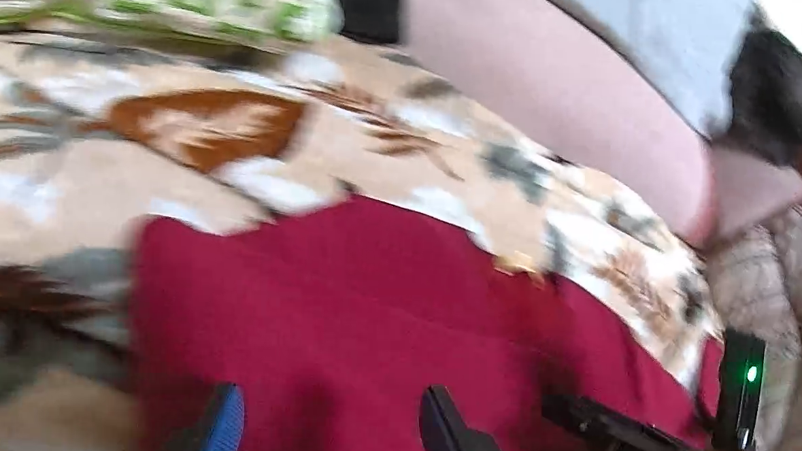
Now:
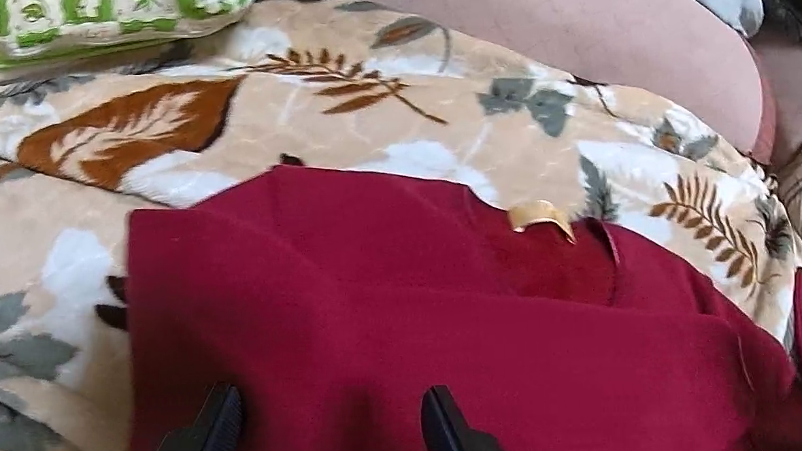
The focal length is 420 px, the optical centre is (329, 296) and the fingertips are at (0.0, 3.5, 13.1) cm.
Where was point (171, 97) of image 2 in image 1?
[249, 104]
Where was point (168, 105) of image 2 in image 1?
[250, 111]
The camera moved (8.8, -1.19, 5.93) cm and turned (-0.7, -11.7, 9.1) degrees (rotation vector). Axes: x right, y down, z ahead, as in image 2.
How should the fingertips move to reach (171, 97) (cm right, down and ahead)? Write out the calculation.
Same point in image 1: (249, 104)
Lens distortion: too large to triangulate
Depth ~ 25.3 cm
Right of the camera ~ -10.9 cm
Down from the camera ~ -13.8 cm
From the fingertips = (right, down, depth) - fingertips = (-10.9, -13.8, 25.3) - (0.0, 3.5, 13.1) = (-10.9, -17.3, 12.2) cm
Between the fingers? no
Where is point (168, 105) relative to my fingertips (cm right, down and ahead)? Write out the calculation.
Same point in image 1: (250, 111)
Lens distortion: too large to triangulate
Depth ~ 25.2 cm
Right of the camera ~ -11.0 cm
Down from the camera ~ -13.1 cm
From the fingertips = (right, down, depth) - fingertips = (-11.0, -13.1, 25.2) - (0.0, 3.5, 13.1) = (-11.0, -16.6, 12.1) cm
Between the fingers? no
